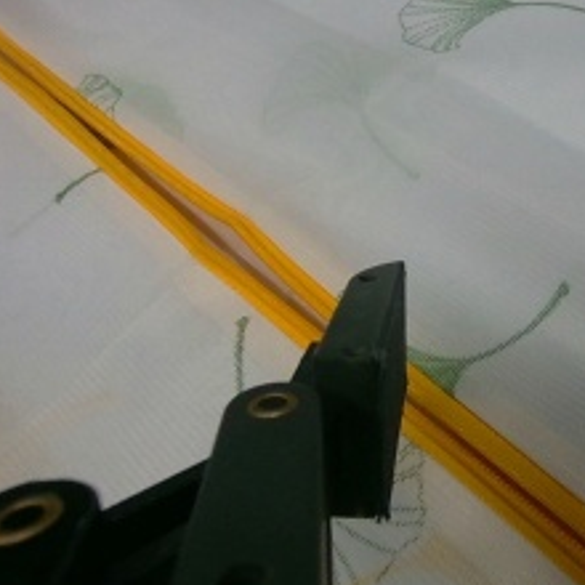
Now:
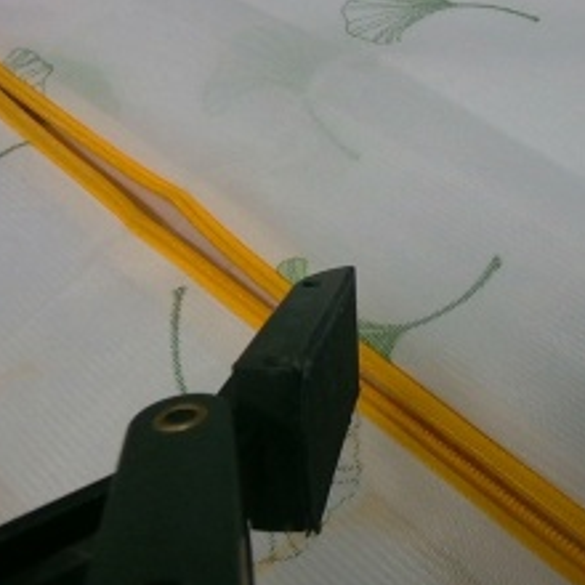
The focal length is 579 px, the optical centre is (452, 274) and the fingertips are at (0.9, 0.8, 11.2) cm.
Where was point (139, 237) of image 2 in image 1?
[204, 266]
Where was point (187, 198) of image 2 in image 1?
[248, 222]
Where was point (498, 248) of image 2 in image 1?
[565, 274]
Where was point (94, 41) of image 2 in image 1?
[159, 62]
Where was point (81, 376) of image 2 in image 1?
[153, 406]
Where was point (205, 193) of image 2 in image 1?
[265, 218]
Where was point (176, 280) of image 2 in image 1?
[240, 309]
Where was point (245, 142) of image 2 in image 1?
[304, 162]
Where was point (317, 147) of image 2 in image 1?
[376, 166]
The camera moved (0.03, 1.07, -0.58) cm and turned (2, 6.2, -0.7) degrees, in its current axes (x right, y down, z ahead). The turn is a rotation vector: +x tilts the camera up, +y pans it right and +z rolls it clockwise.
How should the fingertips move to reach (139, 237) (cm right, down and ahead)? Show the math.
In image 1: (204, 266)
Lens distortion: small
With the camera's turn undone = (204, 266) rotated by (-2, -6.2, 0.7) degrees = (126, 283)
Disparity in y = 283 - 237 = 46 px
Pixels from centre = 283 - 274 = 9 px
Depth = (focal length * move down - pixels from centre * move ahead) / disparity = (579 * 1.07 - 9 * (-0.58)) / 46 = (619.53 - (-5.22)) / 46 = 624.75 / 46 = 13.6 cm
Right of the camera = (x - centre x) * depth / focal length = (139 - 452) * 13.6 / 579 = -7.4 cm
Down from the camera = (y - centre y) * depth / focal length = (237 - 274) * 13.6 / 579 = -0.9 cm
Offset = (right, down, depth) - fingertips = (-7.4, -0.9, 13.6) - (0.9, 0.8, 11.2) = (-8.3, -1.7, 2.4) cm
Is that point where the fingertips would close? no
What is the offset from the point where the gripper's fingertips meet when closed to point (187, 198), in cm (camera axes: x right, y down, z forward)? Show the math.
In image 1: (248, 222)
Lens distortion: small
With the camera's turn undone = (248, 222) rotated by (-2, -6.2, 0.7) degrees = (176, 237)
Disparity in y = 237 - 198 = 39 px
Pixels from centre = 237 - 274 = -37 px
Depth = (focal length * move down - pixels from centre * move ahead) / disparity = (579 * 1.07 - (-37) * (-0.58)) / 39 = (619.53 - 21.46) / 39 = 598.07 / 39 = 15.3 cm
Right of the camera = (x - centre x) * depth / focal length = (187 - 452) * 15.3 / 579 = -7.0 cm
Down from the camera = (y - centre y) * depth / focal length = (198 - 274) * 15.3 / 579 = -2.0 cm
Offset = (right, down, depth) - fingertips = (-7.0, -2.0, 15.3) - (0.9, 0.8, 11.2) = (-7.9, -2.8, 4.1) cm
Is that point where the fingertips would close? no
